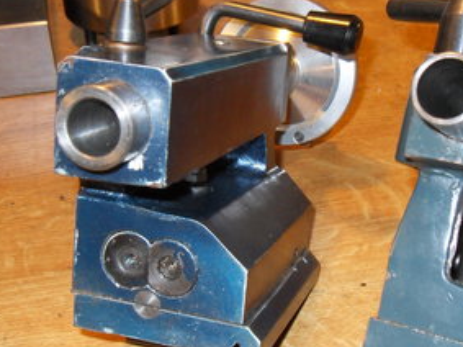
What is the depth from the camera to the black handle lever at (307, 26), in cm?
33.7
